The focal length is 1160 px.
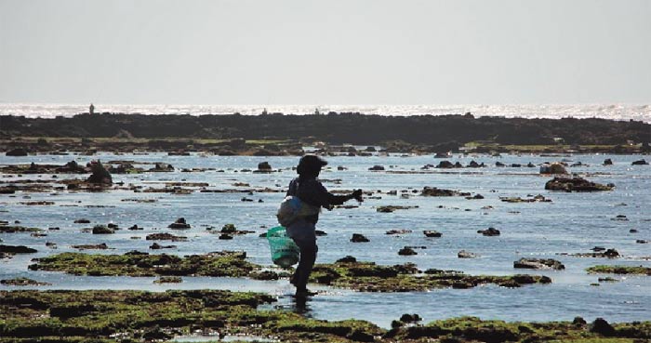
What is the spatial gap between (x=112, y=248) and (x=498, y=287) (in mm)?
17817

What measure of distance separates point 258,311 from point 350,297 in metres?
4.22

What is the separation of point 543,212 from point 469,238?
19.9 m

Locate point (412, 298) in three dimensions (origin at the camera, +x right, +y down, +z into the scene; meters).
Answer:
(2.34, 3.43, 31.23)

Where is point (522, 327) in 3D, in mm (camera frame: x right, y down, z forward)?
(4317, 3429, 25438)

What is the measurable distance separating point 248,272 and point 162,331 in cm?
1194

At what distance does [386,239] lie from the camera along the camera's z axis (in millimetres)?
52375

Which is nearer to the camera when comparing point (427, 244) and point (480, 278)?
point (480, 278)

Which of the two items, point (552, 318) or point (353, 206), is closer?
point (552, 318)

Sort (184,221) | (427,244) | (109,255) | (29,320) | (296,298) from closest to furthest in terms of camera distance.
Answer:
(29,320) → (296,298) → (109,255) → (427,244) → (184,221)

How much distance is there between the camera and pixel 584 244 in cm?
5056

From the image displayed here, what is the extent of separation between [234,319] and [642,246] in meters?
27.8

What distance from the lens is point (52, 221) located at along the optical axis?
59.6 meters

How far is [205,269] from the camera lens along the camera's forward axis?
37375 millimetres

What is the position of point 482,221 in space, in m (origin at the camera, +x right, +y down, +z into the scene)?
(8.69, 2.78, 64.25)

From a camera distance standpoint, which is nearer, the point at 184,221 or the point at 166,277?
the point at 166,277

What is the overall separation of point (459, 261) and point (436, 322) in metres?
16.6

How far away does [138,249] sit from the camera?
45438mm

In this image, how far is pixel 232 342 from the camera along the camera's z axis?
932 inches

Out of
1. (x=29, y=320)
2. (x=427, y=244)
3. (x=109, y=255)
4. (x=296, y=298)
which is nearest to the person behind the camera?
(x=29, y=320)

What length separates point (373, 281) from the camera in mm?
34719

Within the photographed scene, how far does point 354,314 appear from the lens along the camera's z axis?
91.7 ft

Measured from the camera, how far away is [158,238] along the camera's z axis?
5012 cm
